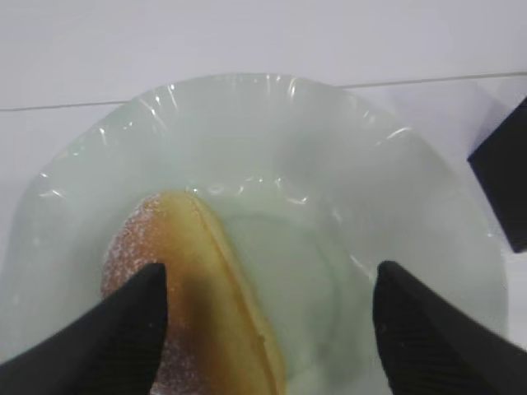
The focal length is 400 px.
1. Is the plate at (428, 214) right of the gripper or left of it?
right
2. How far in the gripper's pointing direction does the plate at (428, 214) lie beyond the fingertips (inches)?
~3.6 in
